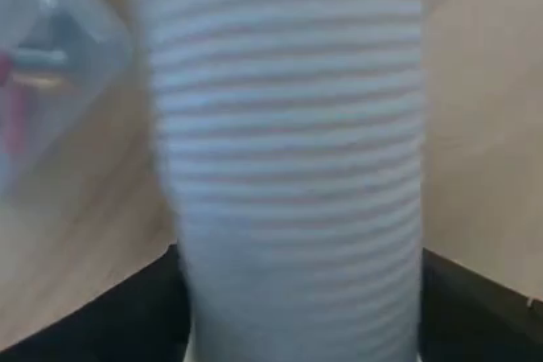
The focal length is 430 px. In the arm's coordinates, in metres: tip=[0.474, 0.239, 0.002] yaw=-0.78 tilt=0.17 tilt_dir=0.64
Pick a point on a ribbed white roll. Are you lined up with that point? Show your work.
Ribbed white roll: pixel (284, 188)
Where the gripper would land: (291, 274)
Error right in the image: about -0.006 m
Error up in the image: about 0.027 m
Image right, in the arm's axes = (cos(yaw), sin(yaw)) = (cos(-0.78), sin(-0.78)) = (0.711, -0.703)
Image up, in the arm's axes = (-sin(yaw), cos(yaw)) = (0.703, 0.711)
Move = error right * image right + error up * image up = -0.006 * (0.711, -0.703) + 0.027 * (0.703, 0.711) = (0.015, 0.023) m
Target = tip + move = (0.474, 0.239) + (0.015, 0.023) = (0.489, 0.262) m
Length of the move = sqrt(0.015^2 + 0.023^2) = 0.027 m
Lined up (within 0.02 m)? 0.027 >= 0.02, so no
